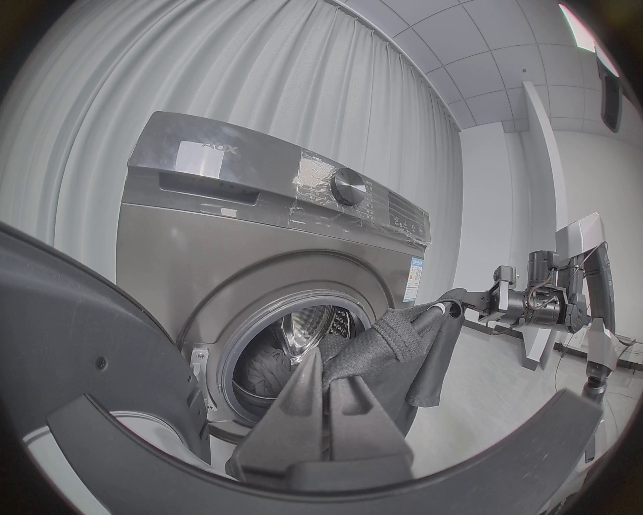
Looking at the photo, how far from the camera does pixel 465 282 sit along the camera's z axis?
5.982 feet

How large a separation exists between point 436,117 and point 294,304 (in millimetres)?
2552

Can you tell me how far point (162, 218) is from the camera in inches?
6.01

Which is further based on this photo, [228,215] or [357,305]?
[357,305]

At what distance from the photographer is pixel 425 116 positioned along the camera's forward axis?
4.377 ft

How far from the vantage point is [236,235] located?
19.8 cm

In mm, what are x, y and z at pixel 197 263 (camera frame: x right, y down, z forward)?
(-146, 7, 180)

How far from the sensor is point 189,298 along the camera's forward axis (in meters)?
0.18

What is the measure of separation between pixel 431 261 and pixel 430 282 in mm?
226

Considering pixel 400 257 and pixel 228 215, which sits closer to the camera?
pixel 228 215

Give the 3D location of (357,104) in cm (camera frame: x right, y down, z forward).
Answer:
(23.6, -98.8, 89.7)

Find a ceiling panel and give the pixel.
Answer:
(579, 26)

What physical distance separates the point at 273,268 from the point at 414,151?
5.213 ft

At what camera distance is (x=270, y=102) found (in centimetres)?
63.8

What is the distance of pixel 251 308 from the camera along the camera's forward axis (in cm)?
22.9

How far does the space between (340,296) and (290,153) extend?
238 mm

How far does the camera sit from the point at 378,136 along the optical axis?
3.281 ft

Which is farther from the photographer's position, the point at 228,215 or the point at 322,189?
the point at 322,189
